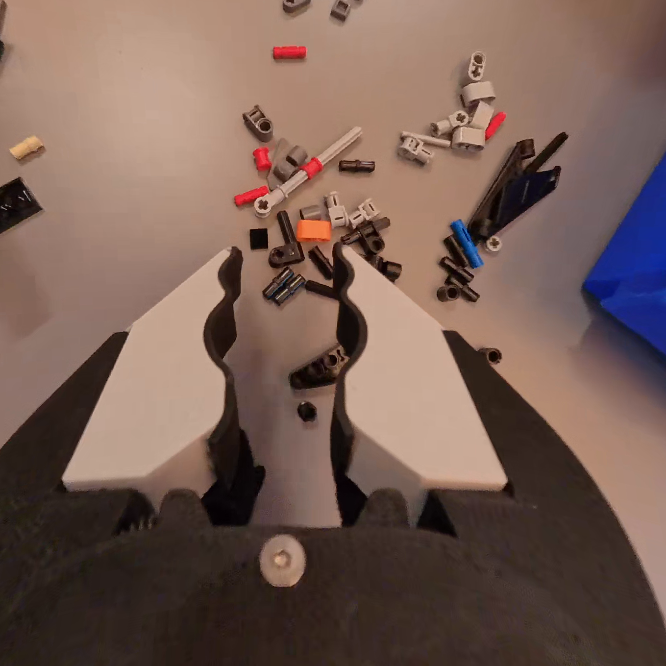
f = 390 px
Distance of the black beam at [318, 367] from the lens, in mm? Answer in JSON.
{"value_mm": 171}
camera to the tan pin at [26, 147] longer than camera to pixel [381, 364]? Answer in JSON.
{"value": true}
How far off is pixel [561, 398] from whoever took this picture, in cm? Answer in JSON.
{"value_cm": 20.1}
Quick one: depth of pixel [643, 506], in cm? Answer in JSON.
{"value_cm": 20.9}
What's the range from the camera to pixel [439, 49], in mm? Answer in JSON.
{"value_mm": 190}
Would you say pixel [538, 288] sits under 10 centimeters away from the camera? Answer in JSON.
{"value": false}
